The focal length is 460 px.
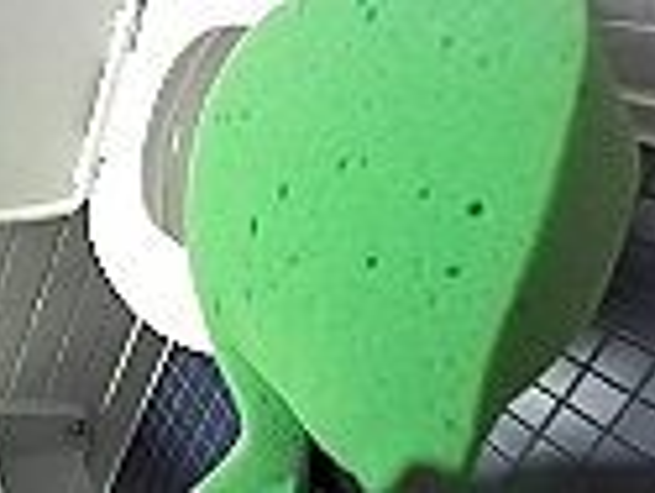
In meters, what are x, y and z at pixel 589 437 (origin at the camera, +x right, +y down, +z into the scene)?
(0.307, 0.226, 0.574)

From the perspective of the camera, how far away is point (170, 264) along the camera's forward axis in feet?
1.392

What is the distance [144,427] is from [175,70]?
0.987m

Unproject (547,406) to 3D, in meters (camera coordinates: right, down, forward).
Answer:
(0.273, 0.200, 0.603)

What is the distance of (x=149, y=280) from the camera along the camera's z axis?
431mm

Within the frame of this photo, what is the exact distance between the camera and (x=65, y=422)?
98.0cm

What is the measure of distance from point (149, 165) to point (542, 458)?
0.594 metres

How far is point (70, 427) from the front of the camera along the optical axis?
99.1 centimetres

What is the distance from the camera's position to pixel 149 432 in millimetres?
1125

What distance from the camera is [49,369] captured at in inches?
36.96

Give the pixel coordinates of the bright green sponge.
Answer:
(400,222)

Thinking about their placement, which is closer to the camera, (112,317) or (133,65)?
(133,65)

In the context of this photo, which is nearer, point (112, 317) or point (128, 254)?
point (128, 254)

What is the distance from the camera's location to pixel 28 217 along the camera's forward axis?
501 mm

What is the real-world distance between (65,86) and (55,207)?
0.141 metres

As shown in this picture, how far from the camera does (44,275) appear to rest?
84.6 centimetres

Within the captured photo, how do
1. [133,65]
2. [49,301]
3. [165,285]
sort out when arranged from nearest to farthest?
[165,285], [133,65], [49,301]

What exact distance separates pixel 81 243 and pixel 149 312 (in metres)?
0.565
